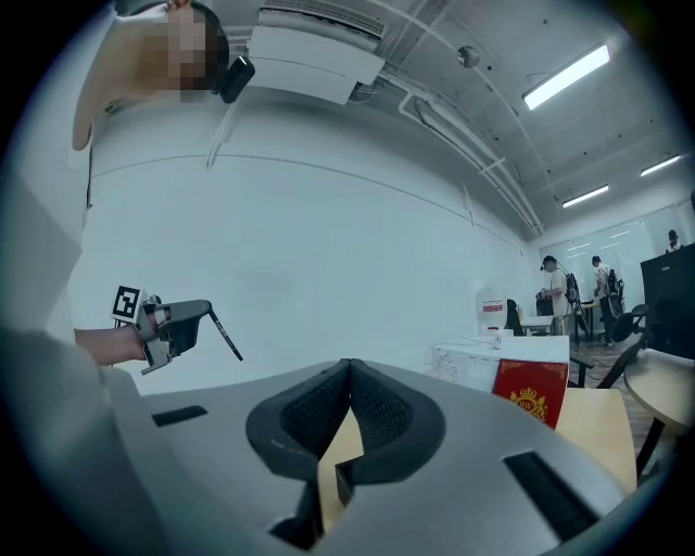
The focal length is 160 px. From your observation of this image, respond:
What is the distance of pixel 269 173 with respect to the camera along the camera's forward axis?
87.0cm

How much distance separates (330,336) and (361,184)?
106.7 cm

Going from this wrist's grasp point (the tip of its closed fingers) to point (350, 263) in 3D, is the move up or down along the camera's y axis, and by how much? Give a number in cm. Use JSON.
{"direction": "up", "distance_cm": 13.7}

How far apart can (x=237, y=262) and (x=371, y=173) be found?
3.829 ft

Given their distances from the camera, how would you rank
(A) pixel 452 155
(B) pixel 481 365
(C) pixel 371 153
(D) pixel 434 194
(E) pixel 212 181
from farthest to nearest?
(A) pixel 452 155
(D) pixel 434 194
(C) pixel 371 153
(E) pixel 212 181
(B) pixel 481 365

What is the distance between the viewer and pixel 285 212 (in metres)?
0.869

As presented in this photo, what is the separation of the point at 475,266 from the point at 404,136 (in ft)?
5.816

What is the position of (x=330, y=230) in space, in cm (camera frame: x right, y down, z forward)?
(-10.9, -28.1, 95.8)

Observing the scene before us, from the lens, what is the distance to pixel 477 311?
1440 mm

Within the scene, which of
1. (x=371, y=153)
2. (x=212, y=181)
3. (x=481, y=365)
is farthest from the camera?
(x=371, y=153)

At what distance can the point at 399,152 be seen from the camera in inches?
56.71

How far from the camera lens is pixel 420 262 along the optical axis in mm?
1202

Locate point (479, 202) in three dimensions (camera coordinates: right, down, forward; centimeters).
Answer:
(200.0, -114.8, 198.5)

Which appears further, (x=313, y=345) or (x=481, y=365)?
(x=313, y=345)

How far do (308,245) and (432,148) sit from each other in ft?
7.656

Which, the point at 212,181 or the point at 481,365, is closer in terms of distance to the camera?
the point at 481,365

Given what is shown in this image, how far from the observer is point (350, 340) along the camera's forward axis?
882 mm

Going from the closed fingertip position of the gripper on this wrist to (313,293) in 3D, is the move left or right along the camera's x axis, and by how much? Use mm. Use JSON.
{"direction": "left", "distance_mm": 181}

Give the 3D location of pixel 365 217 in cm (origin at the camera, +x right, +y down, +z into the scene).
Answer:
(11.3, -40.8, 107.5)

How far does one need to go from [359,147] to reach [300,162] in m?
0.630

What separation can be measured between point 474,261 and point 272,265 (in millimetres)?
1953

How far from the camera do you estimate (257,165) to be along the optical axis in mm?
847

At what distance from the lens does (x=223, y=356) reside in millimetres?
624

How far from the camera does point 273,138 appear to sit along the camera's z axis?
0.921 meters

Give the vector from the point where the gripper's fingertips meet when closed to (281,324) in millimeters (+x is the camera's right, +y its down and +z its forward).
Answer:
(-326, 180, 657)

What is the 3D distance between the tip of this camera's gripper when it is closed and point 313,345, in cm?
77.8

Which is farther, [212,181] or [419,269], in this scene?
[419,269]
